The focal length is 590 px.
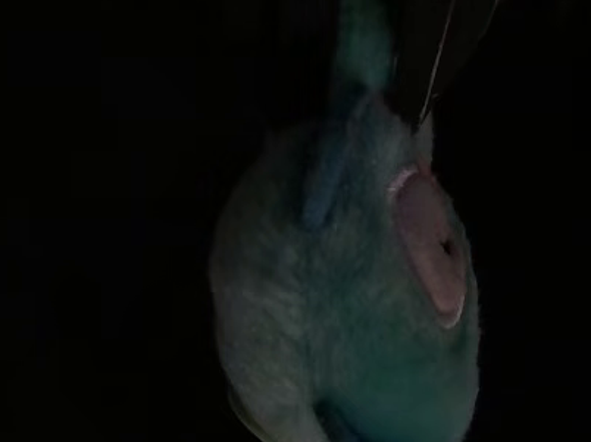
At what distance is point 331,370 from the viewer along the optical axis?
0.245ft

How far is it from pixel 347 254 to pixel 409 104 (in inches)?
0.91

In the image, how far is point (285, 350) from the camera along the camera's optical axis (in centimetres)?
7.6

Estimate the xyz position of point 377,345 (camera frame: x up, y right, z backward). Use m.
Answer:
(-0.016, 0.010, -0.074)

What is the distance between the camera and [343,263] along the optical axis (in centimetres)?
7.2

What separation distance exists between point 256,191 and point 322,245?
12 millimetres

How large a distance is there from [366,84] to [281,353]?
3.6 cm

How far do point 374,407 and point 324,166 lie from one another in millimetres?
33

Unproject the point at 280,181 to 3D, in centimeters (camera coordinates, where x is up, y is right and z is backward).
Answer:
(0.5, -0.2, -7.4)

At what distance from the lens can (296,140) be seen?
0.07 m

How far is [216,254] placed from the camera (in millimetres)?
83

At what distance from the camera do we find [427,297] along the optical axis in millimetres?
77

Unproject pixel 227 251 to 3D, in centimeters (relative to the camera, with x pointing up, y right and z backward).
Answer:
(-0.4, -0.9, -8.0)

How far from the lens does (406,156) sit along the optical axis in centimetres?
7.6

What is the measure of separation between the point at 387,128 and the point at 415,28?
0.01m

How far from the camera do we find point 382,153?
73 millimetres

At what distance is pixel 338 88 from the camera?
2.87 inches
